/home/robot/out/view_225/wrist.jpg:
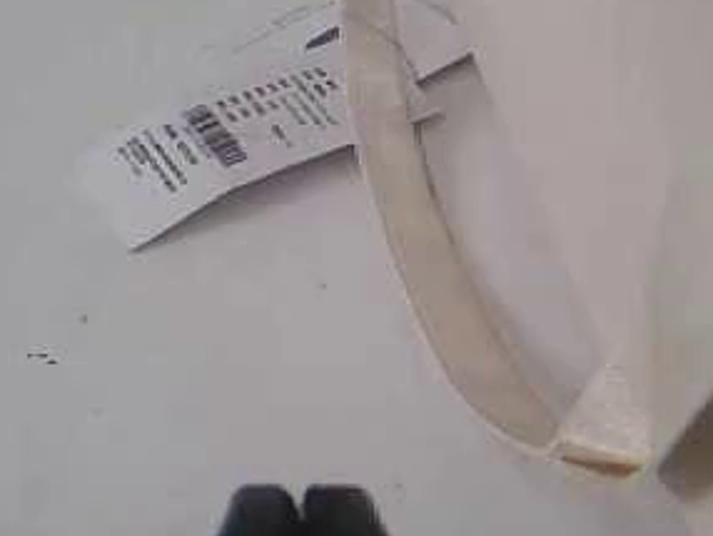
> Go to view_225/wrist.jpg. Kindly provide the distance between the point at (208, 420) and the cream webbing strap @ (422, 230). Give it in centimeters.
8.2 cm
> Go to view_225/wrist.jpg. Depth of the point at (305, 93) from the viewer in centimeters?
37.4 cm
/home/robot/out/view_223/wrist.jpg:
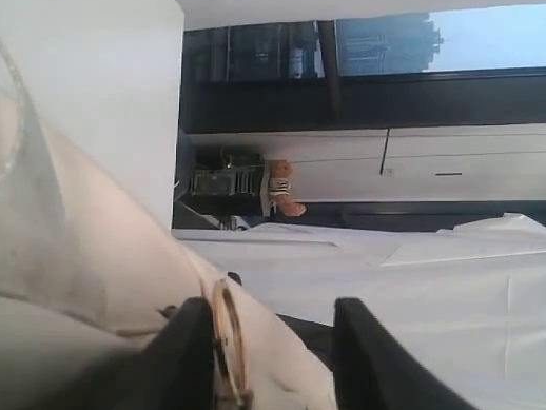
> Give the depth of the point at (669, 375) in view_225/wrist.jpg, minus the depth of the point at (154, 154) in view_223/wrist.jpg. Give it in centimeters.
-35.5 cm
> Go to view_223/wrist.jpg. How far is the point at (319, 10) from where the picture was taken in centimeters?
66.1 cm
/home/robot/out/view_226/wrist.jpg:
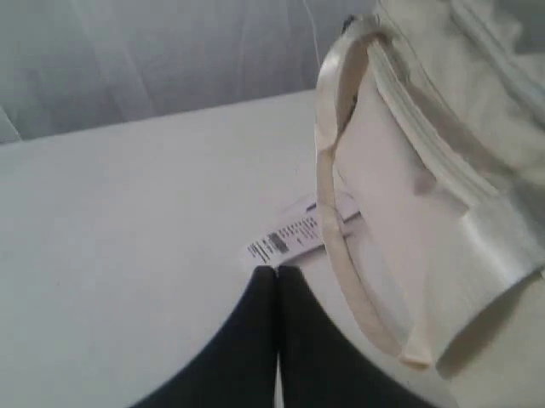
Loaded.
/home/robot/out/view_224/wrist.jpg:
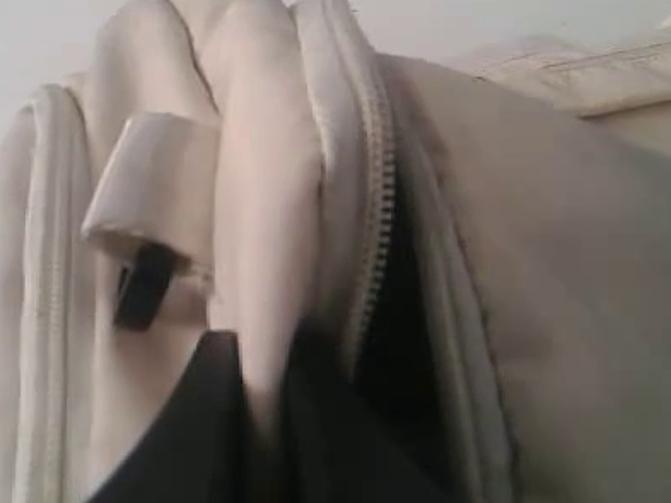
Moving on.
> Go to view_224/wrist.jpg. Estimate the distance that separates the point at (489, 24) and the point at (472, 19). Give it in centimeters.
1.2 cm
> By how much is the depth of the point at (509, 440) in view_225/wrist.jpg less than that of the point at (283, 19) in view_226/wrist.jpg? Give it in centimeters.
42.6 cm
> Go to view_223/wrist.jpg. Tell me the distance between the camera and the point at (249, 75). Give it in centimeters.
205.9 cm
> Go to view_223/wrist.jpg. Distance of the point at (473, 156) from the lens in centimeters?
217.3 cm
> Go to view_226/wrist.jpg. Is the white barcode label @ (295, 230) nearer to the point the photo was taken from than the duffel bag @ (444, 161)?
no
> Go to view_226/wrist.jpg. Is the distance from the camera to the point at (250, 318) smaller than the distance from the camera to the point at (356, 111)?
yes
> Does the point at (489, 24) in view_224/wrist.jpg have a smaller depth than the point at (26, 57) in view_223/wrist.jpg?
no
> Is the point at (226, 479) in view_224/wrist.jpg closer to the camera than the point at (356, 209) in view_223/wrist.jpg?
yes
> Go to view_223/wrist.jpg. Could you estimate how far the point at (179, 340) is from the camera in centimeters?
9.4 cm
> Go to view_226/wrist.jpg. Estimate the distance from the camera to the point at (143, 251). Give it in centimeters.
40.6 cm
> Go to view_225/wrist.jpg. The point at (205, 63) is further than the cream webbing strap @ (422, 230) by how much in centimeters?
6.4 cm
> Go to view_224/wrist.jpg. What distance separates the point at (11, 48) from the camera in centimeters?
56.0 cm
